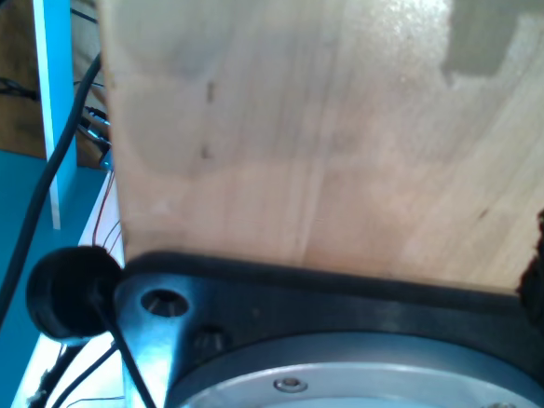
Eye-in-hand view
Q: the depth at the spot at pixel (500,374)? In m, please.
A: 0.140 metres.
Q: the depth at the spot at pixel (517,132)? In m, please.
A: 0.107 metres.
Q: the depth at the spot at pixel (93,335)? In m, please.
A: 0.145 metres.
